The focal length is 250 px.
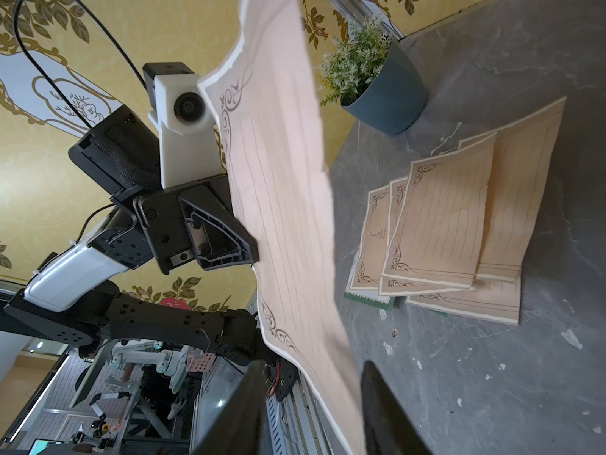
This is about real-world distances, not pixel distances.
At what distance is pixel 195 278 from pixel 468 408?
718 mm

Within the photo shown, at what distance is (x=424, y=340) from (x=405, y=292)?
0.188ft

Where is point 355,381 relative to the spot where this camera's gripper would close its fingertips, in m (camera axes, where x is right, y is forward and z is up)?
(0.025, 0.037, -0.023)

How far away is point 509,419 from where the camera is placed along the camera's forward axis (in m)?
0.22

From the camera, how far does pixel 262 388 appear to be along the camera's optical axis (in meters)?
0.09

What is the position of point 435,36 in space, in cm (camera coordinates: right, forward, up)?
(28.3, 54.4, 37.9)

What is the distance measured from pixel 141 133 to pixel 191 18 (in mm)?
486

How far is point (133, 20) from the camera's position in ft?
1.75

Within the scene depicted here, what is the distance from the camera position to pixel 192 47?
1.897 feet

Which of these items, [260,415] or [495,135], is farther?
[495,135]

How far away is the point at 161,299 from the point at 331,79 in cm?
72.0

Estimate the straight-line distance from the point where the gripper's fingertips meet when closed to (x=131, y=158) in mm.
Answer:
231

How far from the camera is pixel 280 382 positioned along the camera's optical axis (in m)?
0.50

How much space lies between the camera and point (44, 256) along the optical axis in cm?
62.9

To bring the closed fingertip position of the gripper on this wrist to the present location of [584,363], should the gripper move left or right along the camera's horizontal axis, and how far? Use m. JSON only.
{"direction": "right", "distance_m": 0.219}

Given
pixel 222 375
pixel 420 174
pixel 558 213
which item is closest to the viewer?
pixel 558 213

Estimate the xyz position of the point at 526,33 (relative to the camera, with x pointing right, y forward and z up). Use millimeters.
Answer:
(320, 362, 258)

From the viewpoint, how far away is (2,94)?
0.51 meters

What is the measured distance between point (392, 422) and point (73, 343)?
0.50m

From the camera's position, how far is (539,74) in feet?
1.06

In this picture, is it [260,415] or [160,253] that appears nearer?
[260,415]

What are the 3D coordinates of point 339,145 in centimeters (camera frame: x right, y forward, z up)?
(10.7, 73.5, 22.0)

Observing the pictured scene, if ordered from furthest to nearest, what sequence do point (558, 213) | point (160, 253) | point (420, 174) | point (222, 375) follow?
1. point (222, 375)
2. point (420, 174)
3. point (558, 213)
4. point (160, 253)

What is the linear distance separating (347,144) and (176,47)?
0.45 meters

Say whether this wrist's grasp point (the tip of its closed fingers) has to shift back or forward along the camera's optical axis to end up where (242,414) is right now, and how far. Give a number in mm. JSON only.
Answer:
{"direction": "back", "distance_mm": 25}

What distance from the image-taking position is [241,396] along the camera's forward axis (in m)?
0.07
